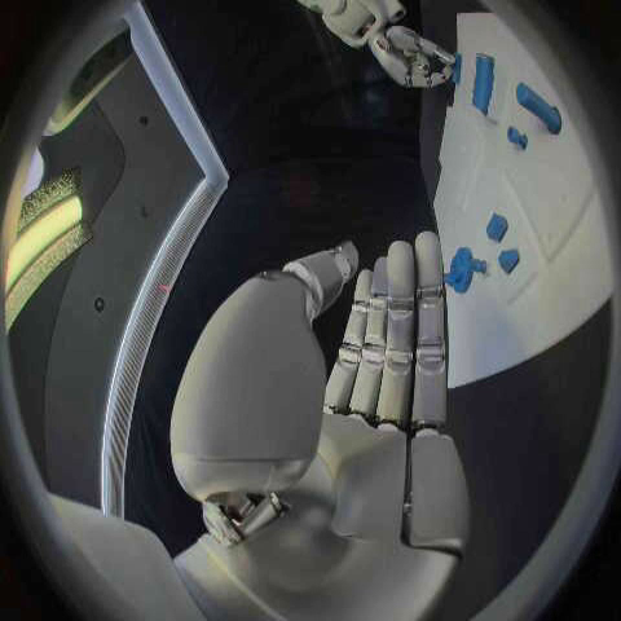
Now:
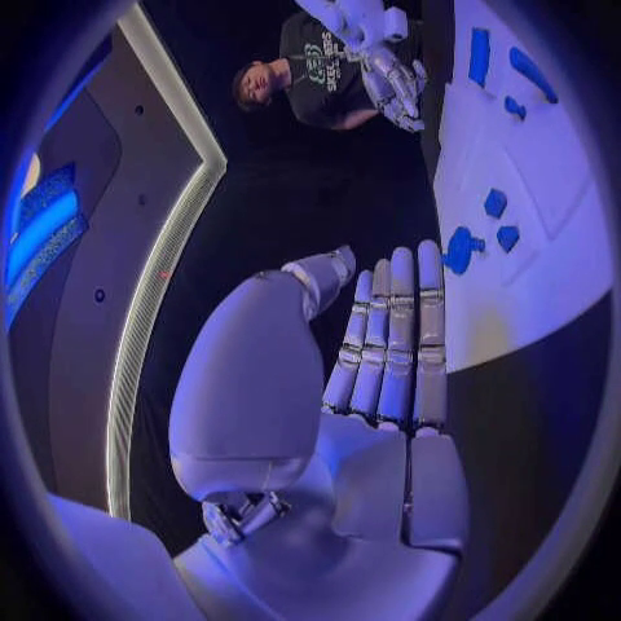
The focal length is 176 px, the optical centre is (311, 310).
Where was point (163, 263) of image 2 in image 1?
[164, 275]
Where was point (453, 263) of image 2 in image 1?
[455, 281]
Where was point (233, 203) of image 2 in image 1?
[234, 219]
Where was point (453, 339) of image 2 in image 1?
[455, 356]
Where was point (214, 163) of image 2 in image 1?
[216, 178]
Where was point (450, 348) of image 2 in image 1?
[452, 365]
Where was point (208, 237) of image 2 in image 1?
[209, 252]
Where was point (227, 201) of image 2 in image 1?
[228, 216]
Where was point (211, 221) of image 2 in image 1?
[212, 236]
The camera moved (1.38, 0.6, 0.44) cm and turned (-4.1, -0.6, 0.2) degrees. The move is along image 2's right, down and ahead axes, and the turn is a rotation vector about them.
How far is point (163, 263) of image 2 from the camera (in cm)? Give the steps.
Match in image 1: (164, 275)
Lens distortion: too large to triangulate
Estimated depth: about 111.4 cm
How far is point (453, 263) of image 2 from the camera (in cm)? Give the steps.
Match in image 1: (455, 281)
Lens distortion: too large to triangulate
Estimated depth: about 21.1 cm
